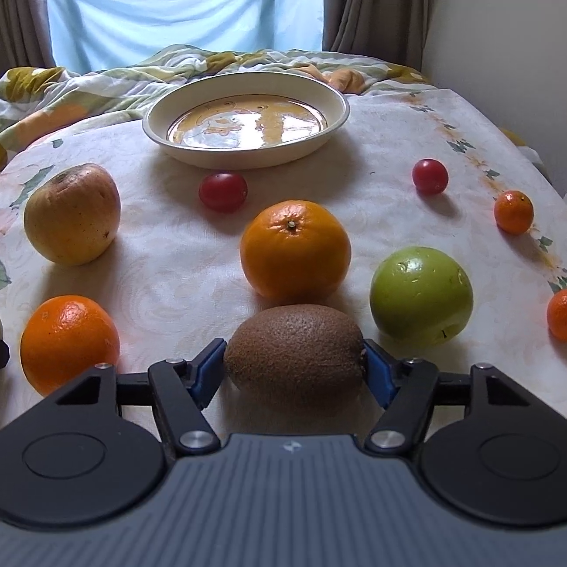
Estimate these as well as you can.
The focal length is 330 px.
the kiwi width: 5.4cm
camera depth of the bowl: 30.5cm
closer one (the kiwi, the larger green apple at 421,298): the kiwi
